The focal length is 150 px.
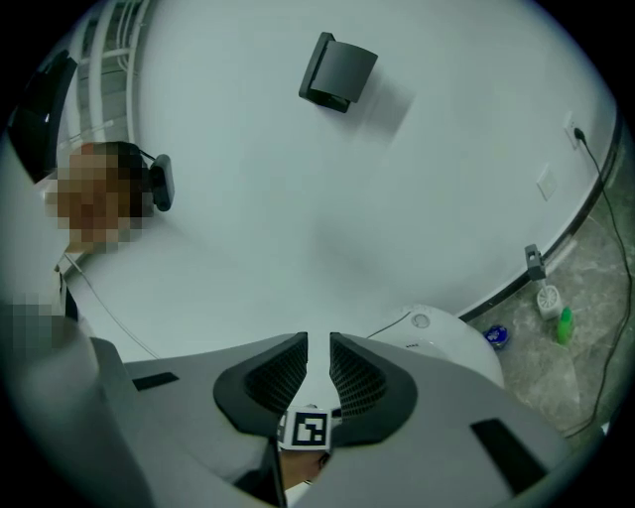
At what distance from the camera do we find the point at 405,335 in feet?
1.117

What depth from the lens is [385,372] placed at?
0.052m

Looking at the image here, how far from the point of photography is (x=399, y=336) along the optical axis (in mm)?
346
